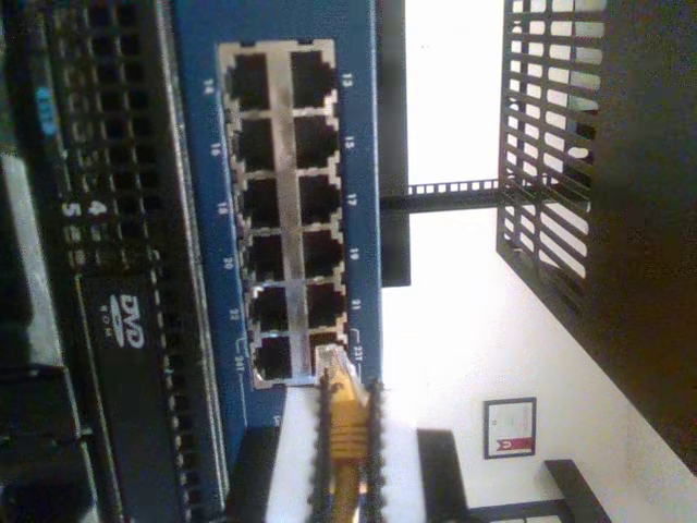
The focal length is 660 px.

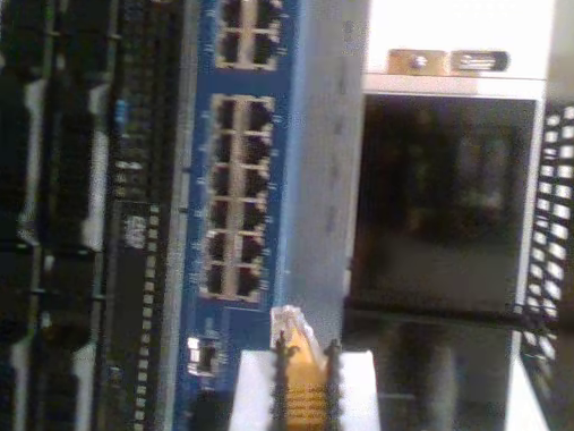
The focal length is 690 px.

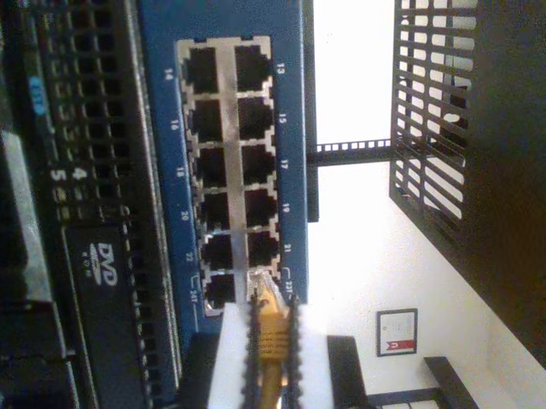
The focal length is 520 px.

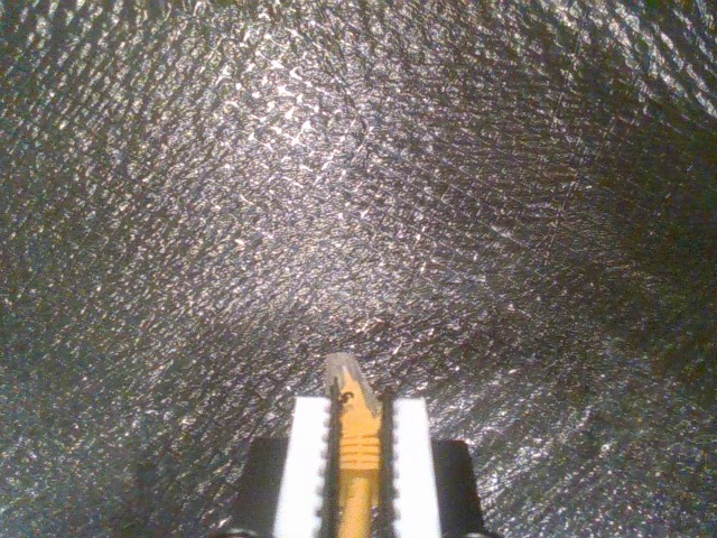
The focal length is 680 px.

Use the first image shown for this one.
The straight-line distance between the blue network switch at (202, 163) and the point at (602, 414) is 3.96 m.
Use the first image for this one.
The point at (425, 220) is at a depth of 3.14 m.
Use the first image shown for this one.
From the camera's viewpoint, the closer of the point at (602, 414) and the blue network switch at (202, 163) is the blue network switch at (202, 163).
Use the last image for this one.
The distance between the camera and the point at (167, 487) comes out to 0.28 m.
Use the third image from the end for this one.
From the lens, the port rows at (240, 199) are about 0.29 m away.
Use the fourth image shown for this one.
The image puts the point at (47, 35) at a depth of 0.32 m.
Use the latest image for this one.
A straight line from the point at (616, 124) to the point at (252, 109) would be 0.17 m long.
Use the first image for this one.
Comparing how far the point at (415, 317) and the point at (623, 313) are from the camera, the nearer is the point at (623, 313).
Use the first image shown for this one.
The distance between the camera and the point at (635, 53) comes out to 0.33 m.
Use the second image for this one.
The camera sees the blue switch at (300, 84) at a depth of 0.29 m.
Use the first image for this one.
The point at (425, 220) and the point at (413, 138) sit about 0.47 m from each other.
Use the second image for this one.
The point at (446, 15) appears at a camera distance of 2.48 m.
